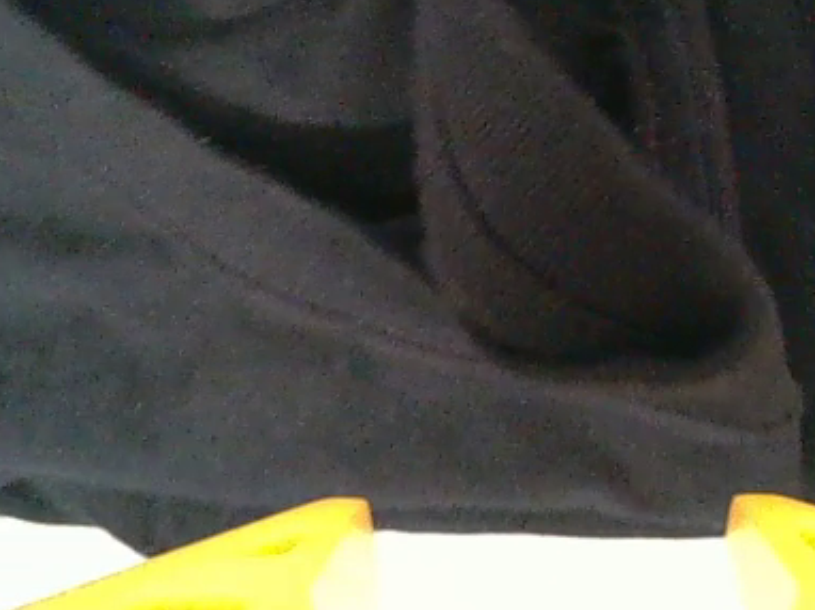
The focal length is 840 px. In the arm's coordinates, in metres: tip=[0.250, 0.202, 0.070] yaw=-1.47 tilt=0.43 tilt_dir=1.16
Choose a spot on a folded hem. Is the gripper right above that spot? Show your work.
Folded hem: pixel (589, 350)
Going straight down, the gripper lands at: (625, 419)
Gap right in the picture ≈ -0.007 m
Gap up in the picture ≈ 0.007 m
Picture right, in the arm's axes = (cos(yaw), sin(yaw)) = (cos(-1.47), sin(-1.47)) = (0.101, -0.995)
Picture up, in the arm's axes = (-sin(yaw), cos(yaw)) = (0.995, 0.101)
Move = gap right · picture right + gap up · picture up = -0.007 · (0.101, -0.995) + 0.007 · (0.995, 0.101) = (0.006, 0.008) m
New position = tip + move = (0.250, 0.202) + (0.006, 0.008) = (0.256, 0.210) m
Distance to move = √(0.006² + 0.008²) = 0.010 m
Lined up (within 0.02 m)? 0.010 < 0.02, so yes
